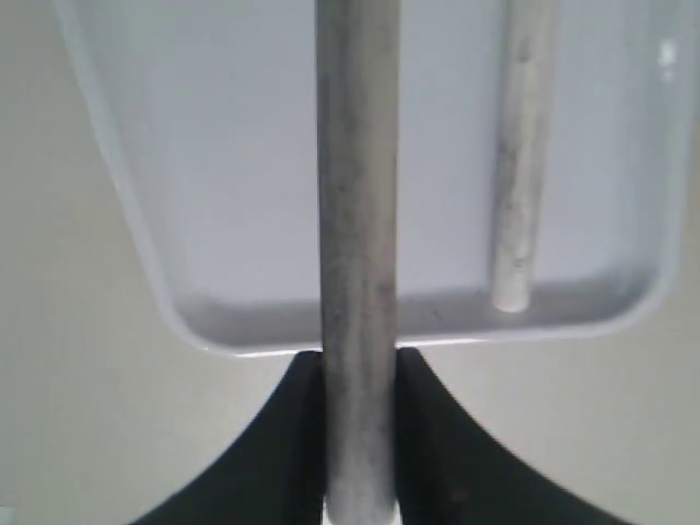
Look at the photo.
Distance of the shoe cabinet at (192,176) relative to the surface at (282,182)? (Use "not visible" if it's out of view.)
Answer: not visible
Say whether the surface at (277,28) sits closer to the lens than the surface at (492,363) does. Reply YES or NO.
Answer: YES
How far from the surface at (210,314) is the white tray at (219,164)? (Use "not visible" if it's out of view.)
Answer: Roughly 0.063 metres.
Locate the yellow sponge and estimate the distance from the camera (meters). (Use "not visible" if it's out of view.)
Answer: not visible
